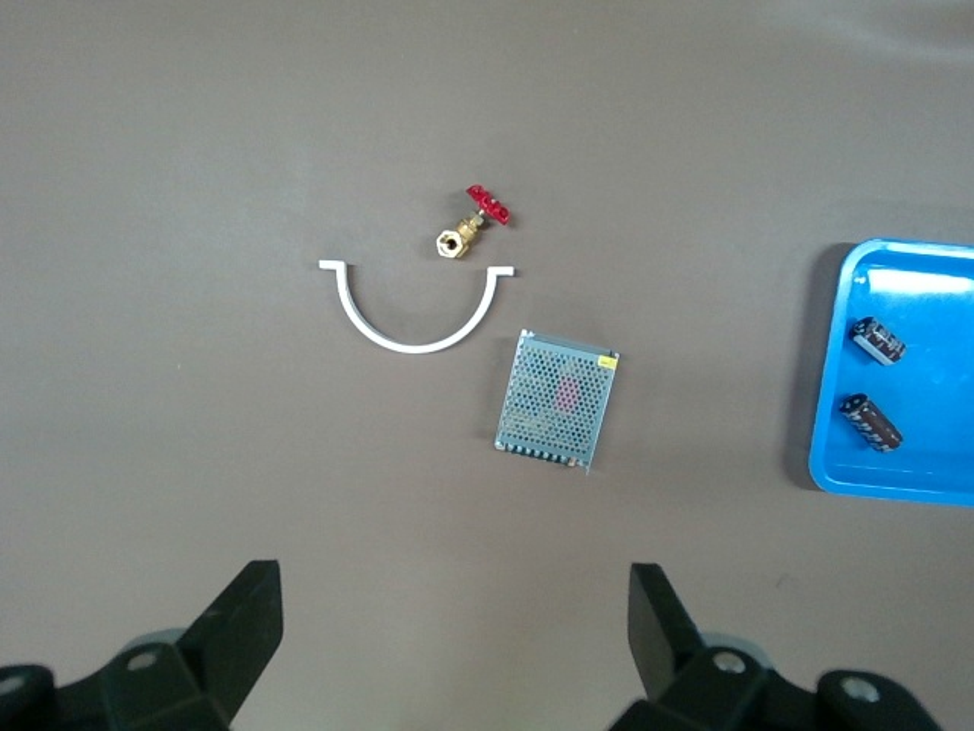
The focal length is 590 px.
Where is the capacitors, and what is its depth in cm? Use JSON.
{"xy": [872, 422], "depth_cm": 60.9}
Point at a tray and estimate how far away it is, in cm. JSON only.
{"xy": [830, 457], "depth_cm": 63.9}
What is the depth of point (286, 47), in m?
0.593
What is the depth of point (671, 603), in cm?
12.8
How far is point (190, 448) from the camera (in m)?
0.648
